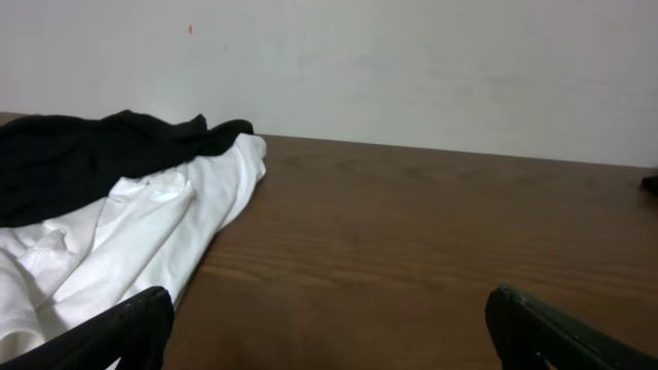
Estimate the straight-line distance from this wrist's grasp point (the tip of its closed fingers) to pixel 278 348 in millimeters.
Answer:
195

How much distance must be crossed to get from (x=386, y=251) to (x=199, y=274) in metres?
0.20

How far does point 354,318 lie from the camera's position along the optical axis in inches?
11.55

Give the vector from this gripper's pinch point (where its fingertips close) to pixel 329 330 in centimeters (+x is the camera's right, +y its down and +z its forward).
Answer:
(-0.1, 8.8, 18.4)

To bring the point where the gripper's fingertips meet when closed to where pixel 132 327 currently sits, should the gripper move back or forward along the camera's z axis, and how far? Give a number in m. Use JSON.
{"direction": "back", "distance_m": 0.019}

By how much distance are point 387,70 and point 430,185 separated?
0.692ft

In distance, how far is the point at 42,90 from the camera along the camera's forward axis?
562 millimetres

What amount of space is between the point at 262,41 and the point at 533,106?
0.50m

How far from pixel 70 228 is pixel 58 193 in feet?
0.21

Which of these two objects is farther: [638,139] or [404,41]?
[638,139]

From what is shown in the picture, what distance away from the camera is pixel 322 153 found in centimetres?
57.2

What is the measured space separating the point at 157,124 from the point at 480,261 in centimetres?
45.0

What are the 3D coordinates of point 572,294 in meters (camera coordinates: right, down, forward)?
(0.253, 0.115, 0.347)

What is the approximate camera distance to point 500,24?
53.7cm

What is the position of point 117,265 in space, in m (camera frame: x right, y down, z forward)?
(-0.173, 0.065, 0.267)

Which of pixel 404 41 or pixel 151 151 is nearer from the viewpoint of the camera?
pixel 151 151

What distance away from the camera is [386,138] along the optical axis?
2.073 ft

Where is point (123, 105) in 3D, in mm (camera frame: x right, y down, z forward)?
(-365, -140, 581)

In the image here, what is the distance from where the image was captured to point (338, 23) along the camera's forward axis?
0.53 m

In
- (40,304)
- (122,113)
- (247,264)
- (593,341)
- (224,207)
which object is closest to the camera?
(593,341)

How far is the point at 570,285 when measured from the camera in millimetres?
359

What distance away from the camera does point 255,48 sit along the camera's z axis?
541 millimetres

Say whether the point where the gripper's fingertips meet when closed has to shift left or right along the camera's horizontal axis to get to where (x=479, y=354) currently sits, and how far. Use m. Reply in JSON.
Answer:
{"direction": "right", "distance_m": 0.124}

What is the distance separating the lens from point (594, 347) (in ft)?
0.20

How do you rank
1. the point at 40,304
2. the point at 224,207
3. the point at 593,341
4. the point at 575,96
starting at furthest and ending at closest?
the point at 575,96 → the point at 224,207 → the point at 40,304 → the point at 593,341

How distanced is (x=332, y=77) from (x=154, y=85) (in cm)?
30.3

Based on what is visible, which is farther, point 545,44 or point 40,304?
point 545,44
